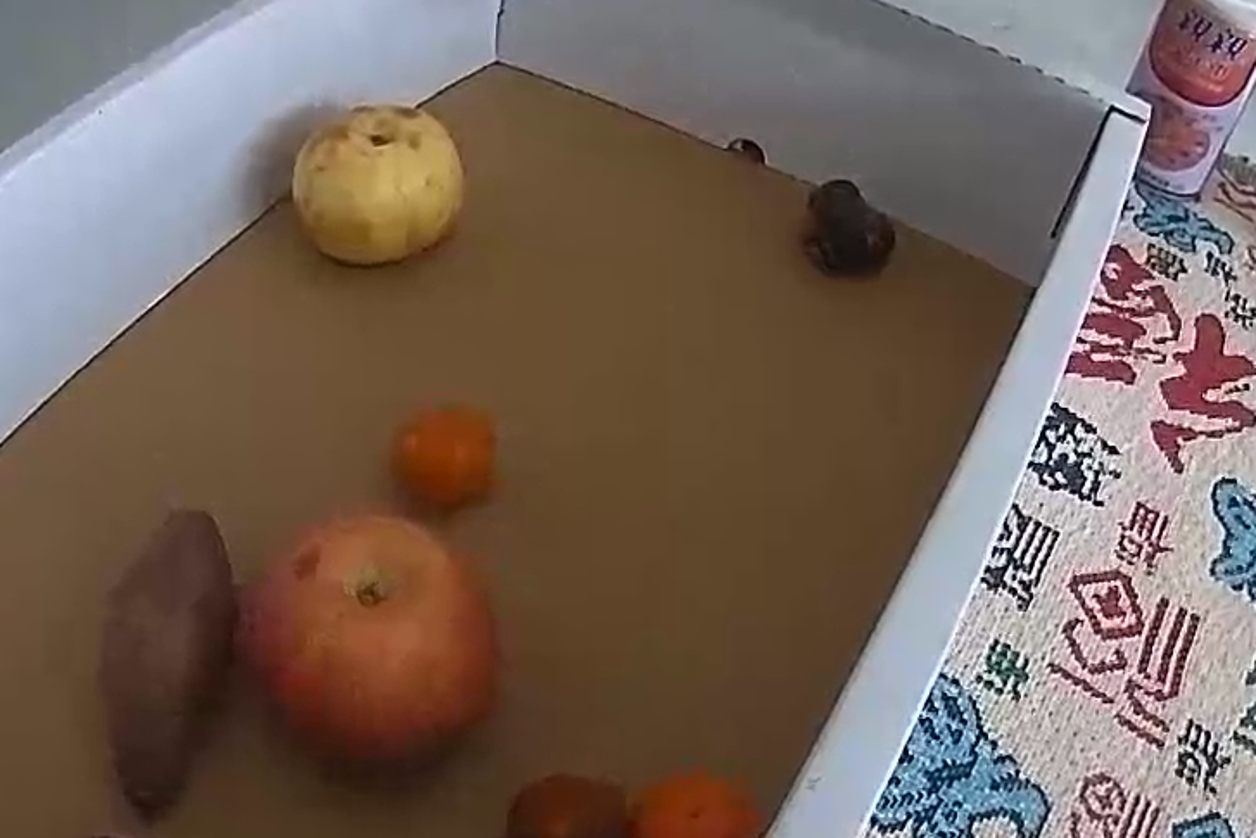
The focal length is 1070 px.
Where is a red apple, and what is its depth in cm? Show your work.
Pixel: (370, 633)
Opposite edges: (297, 541), (453, 739)
Size in pixels = √((453 − 297)² + (739 − 541)²) = 252 px
True size ≈ 6.3 cm
Depth = focal length × true size / size in pixels = 1070 × 6.3 / 252 = 26.8 cm
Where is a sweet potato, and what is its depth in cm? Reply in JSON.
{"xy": [178, 602], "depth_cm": 26.4}
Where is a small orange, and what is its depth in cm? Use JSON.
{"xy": [697, 828], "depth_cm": 25.8}
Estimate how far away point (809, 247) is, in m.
0.424
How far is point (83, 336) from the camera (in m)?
0.339
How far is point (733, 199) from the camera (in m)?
0.437
